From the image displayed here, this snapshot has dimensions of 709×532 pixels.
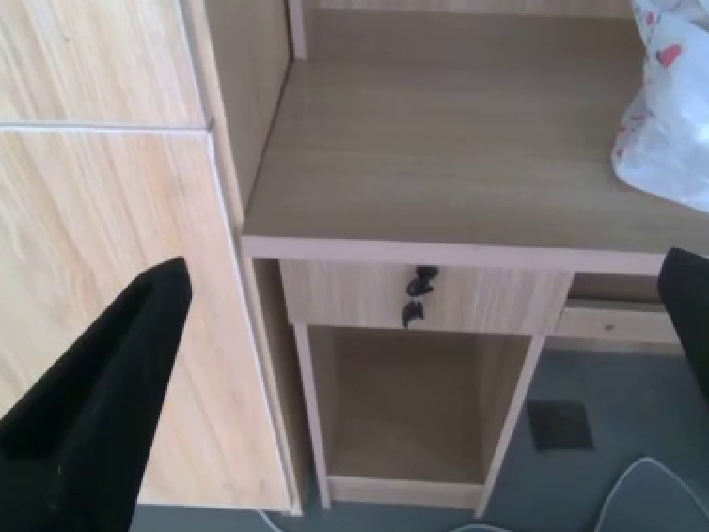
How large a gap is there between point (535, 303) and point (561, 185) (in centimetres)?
12.3

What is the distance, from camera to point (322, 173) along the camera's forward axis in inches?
25.17

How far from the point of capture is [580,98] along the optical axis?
2.388 feet

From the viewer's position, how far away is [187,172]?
527mm

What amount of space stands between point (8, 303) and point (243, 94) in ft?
1.12

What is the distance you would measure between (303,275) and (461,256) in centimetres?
15.9

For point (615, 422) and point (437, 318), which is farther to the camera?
point (615, 422)

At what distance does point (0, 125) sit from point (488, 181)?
1.435 feet

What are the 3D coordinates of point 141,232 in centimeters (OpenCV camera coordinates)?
(-19.7, -3.0, 57.7)

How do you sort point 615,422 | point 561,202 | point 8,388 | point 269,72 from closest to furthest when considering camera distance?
point 561,202 < point 269,72 < point 8,388 < point 615,422

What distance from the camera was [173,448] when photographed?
860 millimetres

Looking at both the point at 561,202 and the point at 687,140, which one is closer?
the point at 687,140

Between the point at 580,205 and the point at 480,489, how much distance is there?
1.907ft

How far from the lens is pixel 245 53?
0.57 meters

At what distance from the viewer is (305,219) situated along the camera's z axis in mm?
594

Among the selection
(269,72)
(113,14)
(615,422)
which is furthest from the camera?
(615,422)

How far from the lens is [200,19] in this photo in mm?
455

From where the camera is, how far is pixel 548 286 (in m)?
0.62

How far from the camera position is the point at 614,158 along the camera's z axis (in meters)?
0.63

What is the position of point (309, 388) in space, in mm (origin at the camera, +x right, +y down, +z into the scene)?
(-59, 161, 801)

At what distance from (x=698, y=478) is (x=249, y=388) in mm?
867

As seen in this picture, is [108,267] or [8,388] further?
[8,388]

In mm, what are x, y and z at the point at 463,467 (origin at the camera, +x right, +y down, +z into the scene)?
(181, 337, 1009)
